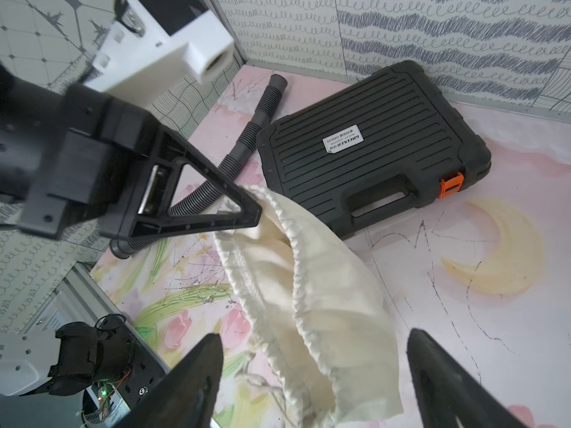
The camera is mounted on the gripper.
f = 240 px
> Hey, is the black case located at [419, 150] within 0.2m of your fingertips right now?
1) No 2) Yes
1
